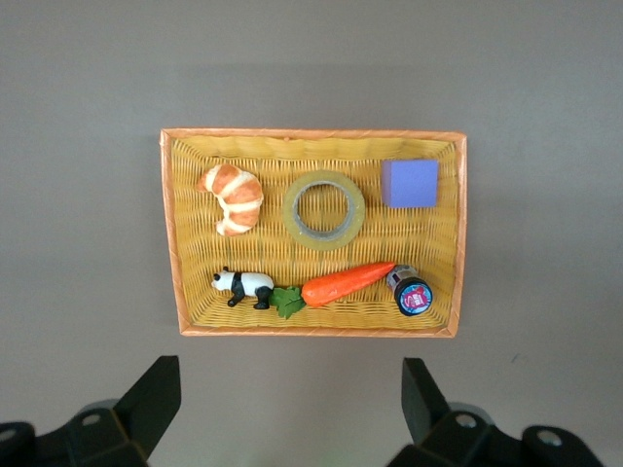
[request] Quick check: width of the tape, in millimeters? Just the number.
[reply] 110
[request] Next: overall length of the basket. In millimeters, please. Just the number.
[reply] 397
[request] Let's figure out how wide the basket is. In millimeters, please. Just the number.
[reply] 279
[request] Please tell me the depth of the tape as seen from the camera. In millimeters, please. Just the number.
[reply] 516
